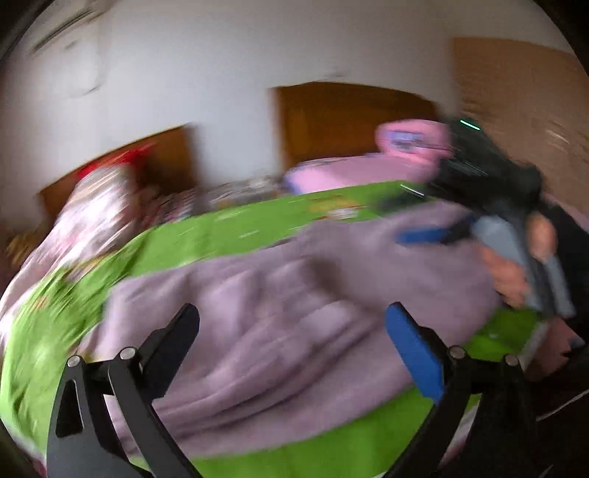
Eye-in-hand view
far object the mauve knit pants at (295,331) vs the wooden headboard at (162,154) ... The wooden headboard.
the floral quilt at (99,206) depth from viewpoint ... 0.85 m.
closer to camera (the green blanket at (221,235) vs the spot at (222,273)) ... The spot at (222,273).
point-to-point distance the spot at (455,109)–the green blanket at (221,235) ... 3.17 m.
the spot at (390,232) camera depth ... 0.36 m.
